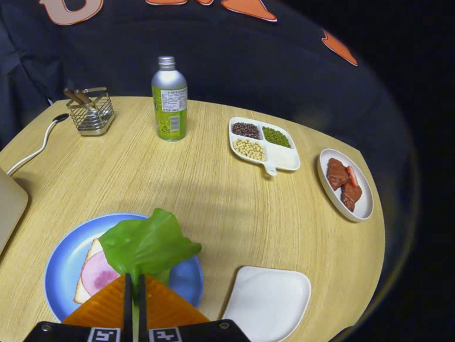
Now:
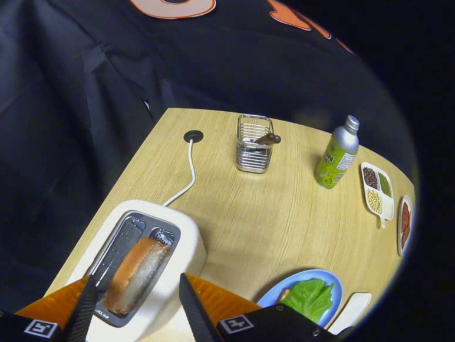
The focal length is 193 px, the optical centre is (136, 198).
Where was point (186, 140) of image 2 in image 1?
[53, 121]
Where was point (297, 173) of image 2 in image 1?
[138, 132]
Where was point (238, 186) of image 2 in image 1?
[75, 147]
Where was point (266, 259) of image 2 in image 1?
[82, 205]
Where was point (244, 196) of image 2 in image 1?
[76, 154]
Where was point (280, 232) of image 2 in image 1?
[101, 180]
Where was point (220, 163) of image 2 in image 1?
[69, 133]
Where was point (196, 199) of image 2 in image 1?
[39, 161]
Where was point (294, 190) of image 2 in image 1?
[129, 144]
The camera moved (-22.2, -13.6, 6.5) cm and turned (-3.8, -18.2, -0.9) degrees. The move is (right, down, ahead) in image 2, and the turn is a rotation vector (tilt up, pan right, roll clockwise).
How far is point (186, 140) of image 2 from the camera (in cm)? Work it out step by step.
Same point in image 1: (53, 121)
Lens distortion: too large to triangulate
Depth by eye ≈ 50.1 cm
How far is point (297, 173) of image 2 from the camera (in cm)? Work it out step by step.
Same point in image 1: (138, 132)
Lens distortion: too large to triangulate
Depth by eye ≈ 31.5 cm
